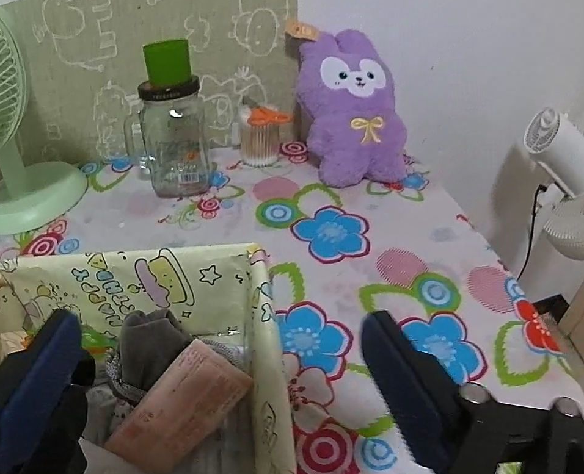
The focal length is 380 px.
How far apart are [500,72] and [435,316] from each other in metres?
0.53

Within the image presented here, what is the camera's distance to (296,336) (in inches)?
11.63

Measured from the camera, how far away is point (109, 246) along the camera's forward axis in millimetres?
374

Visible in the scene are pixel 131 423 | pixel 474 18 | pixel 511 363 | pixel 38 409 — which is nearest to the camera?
pixel 38 409

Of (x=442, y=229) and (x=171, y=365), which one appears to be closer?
(x=171, y=365)

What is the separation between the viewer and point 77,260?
0.21 metres

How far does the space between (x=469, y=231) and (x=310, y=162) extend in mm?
240

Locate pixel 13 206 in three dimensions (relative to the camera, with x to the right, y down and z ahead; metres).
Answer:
(-0.360, -0.036, 0.393)

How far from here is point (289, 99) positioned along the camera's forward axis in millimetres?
547

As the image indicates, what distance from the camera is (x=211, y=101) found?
1.724ft

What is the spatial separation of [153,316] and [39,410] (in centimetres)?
12.5

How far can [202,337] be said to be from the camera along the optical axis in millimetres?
263

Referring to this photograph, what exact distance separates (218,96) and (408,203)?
31.1 cm

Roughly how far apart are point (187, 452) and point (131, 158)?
470mm

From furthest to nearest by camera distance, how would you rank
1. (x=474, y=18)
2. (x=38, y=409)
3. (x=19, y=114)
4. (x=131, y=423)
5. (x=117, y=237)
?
(x=474, y=18), (x=117, y=237), (x=19, y=114), (x=131, y=423), (x=38, y=409)

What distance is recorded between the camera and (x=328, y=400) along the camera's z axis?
0.825 feet

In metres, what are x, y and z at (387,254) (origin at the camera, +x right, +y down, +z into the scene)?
(0.098, 0.018, 0.376)

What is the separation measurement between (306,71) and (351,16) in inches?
5.08

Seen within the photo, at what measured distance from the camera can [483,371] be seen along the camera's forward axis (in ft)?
0.87

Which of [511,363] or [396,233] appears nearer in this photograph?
[511,363]

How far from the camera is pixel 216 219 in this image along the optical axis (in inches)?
16.37

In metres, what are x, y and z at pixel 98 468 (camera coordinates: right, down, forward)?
(-0.097, 0.130, 0.157)

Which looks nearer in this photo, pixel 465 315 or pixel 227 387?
pixel 227 387
